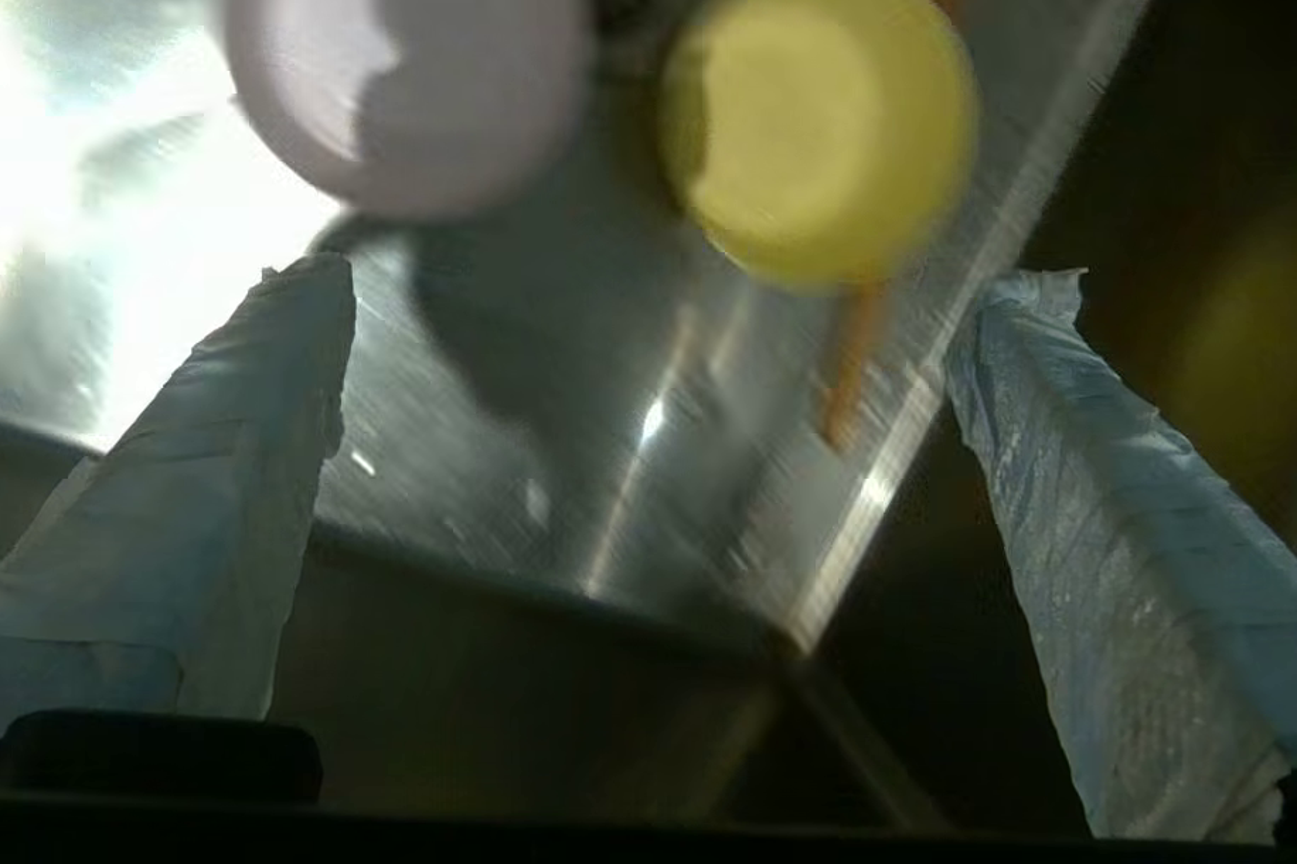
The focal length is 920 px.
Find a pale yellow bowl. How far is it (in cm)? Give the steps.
Pixel: (821, 82)
Edge pixels: (696, 19), (942, 216)
Span in pixels = √((942 − 696)² + (216 − 19)²) = 315 px
True span ≈ 12.9 cm
Distance from the camera = focal length × true span / span in pixels = 920 × 12.9 / 315 = 37.7 cm
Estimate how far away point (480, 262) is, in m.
0.36
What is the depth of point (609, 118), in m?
0.36
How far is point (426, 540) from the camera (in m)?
0.38
